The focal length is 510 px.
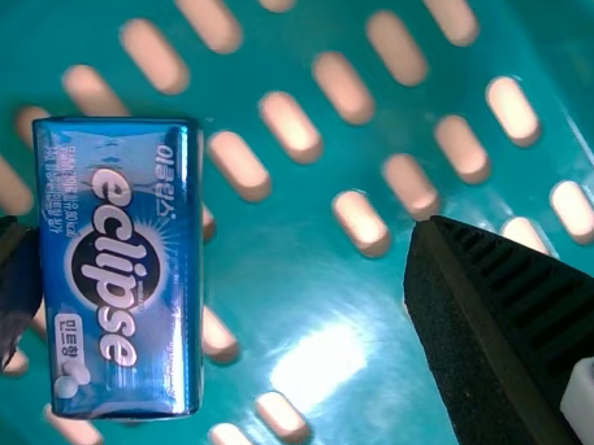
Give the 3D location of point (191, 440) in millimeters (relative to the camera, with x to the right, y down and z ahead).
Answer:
(-34, 70, 165)

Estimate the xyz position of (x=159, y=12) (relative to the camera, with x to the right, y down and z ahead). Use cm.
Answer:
(-3.7, -5.6, 13.0)

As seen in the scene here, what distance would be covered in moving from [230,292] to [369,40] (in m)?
0.083

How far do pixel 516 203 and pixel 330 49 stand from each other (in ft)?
0.238

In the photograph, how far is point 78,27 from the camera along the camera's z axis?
128 mm

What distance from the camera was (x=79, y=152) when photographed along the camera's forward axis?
0.345ft

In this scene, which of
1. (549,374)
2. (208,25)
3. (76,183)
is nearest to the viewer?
(549,374)

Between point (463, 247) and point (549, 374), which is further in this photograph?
point (463, 247)

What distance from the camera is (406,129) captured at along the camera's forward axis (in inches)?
5.77

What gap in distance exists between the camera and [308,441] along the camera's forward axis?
0.170 meters

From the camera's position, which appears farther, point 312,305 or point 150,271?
point 312,305

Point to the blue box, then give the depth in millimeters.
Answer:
(120, 273), 111 millimeters

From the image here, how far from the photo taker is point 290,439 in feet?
0.555

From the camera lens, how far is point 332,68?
139mm

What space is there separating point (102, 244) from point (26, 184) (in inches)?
1.79

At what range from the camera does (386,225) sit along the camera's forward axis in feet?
0.504

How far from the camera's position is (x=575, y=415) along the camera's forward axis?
67 mm

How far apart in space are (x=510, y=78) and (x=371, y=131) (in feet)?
0.139
